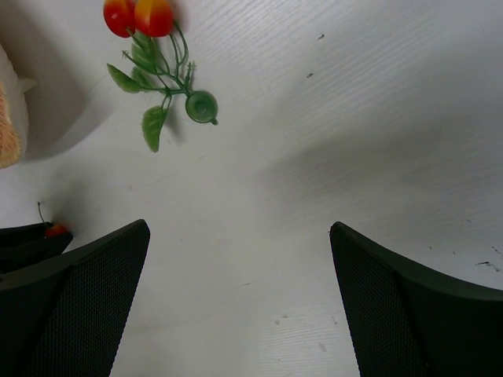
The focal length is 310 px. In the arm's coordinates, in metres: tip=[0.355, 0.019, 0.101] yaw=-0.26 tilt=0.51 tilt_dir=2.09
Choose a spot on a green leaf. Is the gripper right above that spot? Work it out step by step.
Green leaf: at (154, 117)
Going straight down, the gripper lands at: (290, 156)
Error right in the image: about -0.098 m
Error up in the image: about 0.024 m
Image right, in the arm's axes = (cos(yaw), sin(yaw)) = (cos(-0.26), sin(-0.26)) = (0.966, -0.257)
Image up, in the arm's axes = (-sin(yaw), cos(yaw)) = (0.257, 0.966)
Move = error right * image right + error up * image up = -0.098 * (0.966, -0.257) + 0.024 * (0.257, 0.966) = (-0.088, 0.048) m
Goal = tip + move = (0.355, 0.019) + (-0.088, 0.048) = (0.267, 0.067) m
Distance to move = sqrt((-0.088)^2 + 0.048^2) = 0.100 m
Lined up (within 0.02 m)? 0.100 >= 0.02, so no
